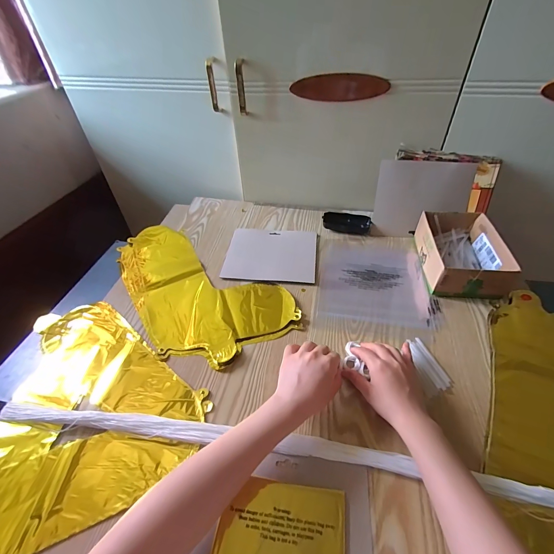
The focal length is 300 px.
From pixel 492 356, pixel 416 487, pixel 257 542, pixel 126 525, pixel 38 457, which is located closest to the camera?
pixel 126 525

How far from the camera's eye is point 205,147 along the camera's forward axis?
127.0cm

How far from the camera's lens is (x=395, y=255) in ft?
2.199

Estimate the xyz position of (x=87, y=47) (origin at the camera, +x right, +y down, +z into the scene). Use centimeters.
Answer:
(-67.4, -82.0, 107.7)

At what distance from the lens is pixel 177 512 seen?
0.902ft

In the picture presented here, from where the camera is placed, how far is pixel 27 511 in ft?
1.182

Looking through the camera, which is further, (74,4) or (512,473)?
(74,4)

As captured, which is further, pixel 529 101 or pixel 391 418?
pixel 529 101

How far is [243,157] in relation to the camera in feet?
2.571

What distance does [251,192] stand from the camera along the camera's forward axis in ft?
2.805

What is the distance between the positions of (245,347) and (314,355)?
141 mm

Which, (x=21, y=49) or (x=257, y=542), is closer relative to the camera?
(x=257, y=542)

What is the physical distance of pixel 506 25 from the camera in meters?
0.518

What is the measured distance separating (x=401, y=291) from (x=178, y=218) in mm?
567

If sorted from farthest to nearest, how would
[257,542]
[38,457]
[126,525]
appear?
[38,457]
[257,542]
[126,525]

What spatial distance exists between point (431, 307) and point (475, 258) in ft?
0.561

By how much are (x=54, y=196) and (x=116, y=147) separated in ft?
0.914

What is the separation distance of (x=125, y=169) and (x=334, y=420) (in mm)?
1034

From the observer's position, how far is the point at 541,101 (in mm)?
573

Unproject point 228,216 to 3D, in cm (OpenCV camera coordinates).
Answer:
(-12.6, -15.6, 78.4)

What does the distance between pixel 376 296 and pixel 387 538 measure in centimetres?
35.7

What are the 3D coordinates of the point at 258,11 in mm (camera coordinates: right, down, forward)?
(-35, -497, 566)

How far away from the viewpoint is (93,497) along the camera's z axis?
36.2 cm
